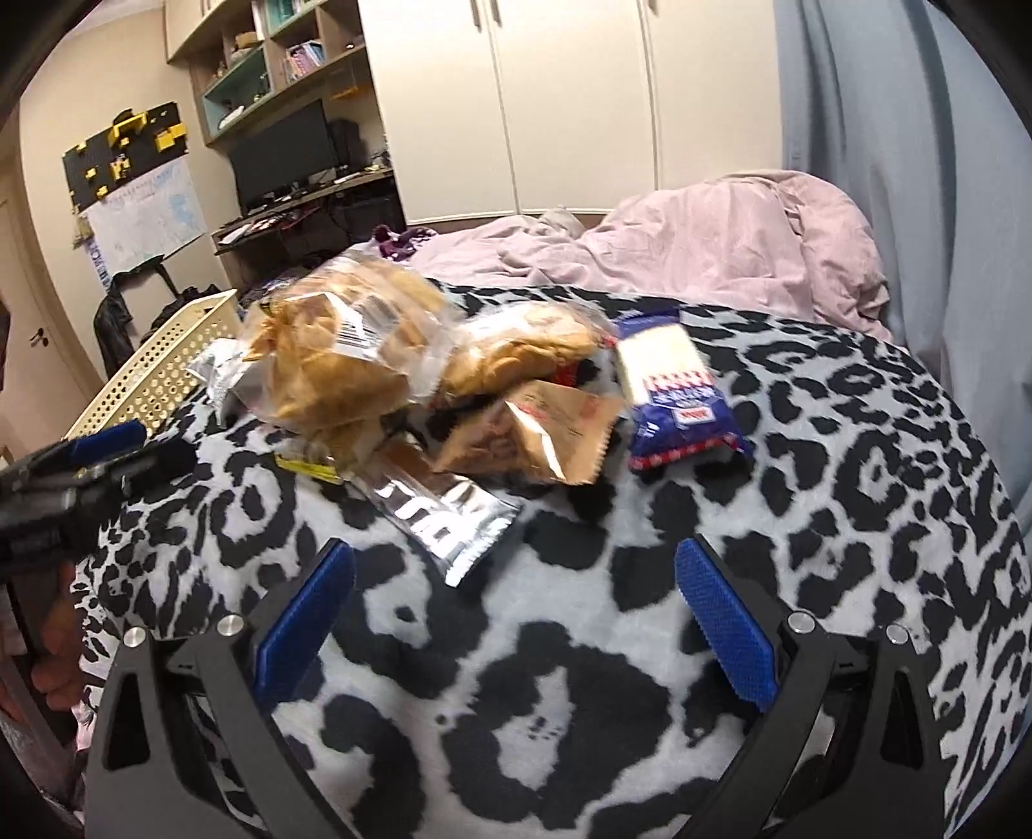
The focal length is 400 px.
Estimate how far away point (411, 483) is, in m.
0.169
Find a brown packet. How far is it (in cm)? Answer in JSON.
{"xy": [546, 432], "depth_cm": 15.5}
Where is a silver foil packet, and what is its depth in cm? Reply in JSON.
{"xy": [453, 517], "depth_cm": 15.2}
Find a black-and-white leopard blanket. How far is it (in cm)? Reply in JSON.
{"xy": [556, 694], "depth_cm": 10.9}
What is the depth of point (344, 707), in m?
0.108
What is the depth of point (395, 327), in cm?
15.1
